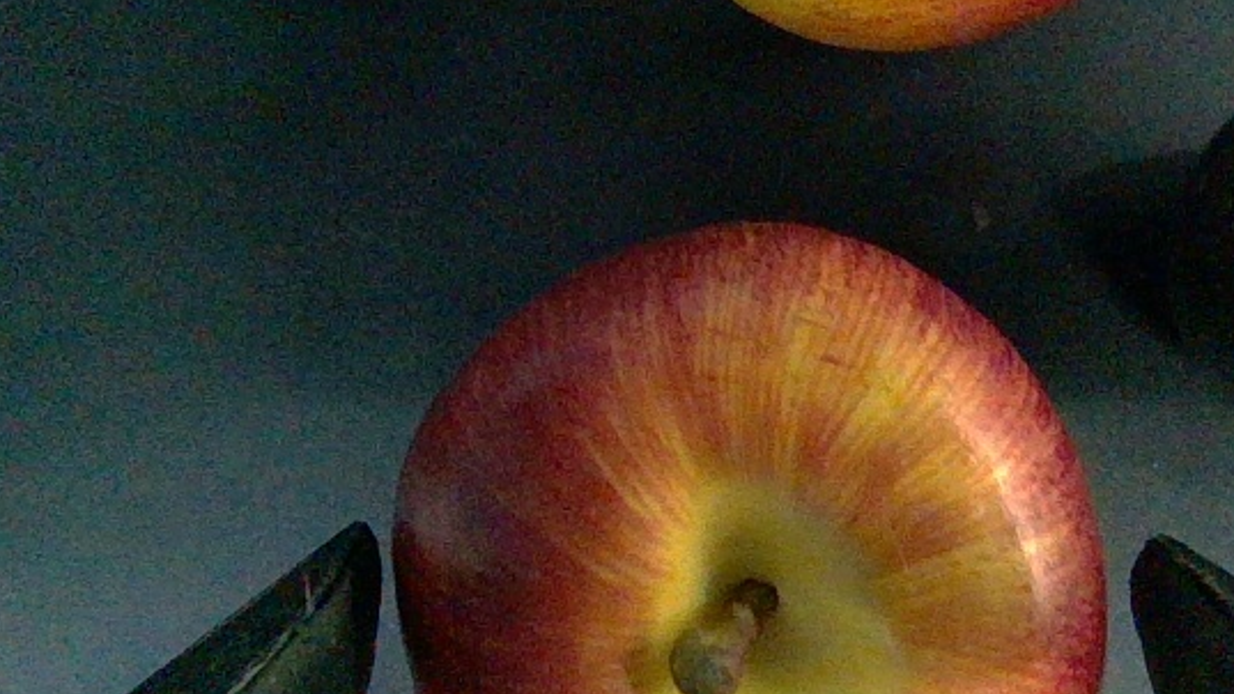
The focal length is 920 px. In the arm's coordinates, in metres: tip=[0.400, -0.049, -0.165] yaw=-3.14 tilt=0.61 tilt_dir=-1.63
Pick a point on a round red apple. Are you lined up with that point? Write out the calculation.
Round red apple: at (747, 488)
Where the gripper would land if lowered vertically: (752, 563)
Gap right in the image ≈ -0.003 m
Gap up in the image ≈ 0.009 m
Image right, in the arm's axes = (cos(yaw), sin(yaw)) = (cos(-3.14), sin(-3.14)) = (-1.000, -0.002)
Image up, in the arm's axes = (-sin(yaw), cos(yaw)) = (0.002, -1.000)
Move = gap right × image right + gap up × image up = -0.003 × (-1.000, -0.002) + 0.009 × (0.002, -1.000) = (0.003, -0.009) m
New position = tip + move = (0.400, -0.049) + (0.003, -0.009) = (0.403, -0.058) m
Distance to move = √(0.003² + (-0.009)²) = 0.009 m
Lined up (within 0.02 m)? 0.009 < 0.02, so yes
